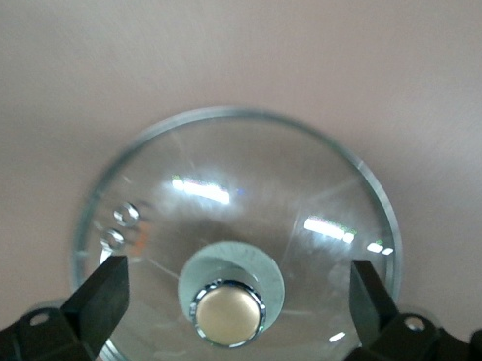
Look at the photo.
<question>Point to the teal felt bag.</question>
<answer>not in this picture</answer>
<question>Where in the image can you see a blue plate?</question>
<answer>blue plate not found</answer>
<question>Set the gripper width for the knob: how wide is it? In centimeters, please. Leave out the unit.</question>
<answer>3.9</answer>
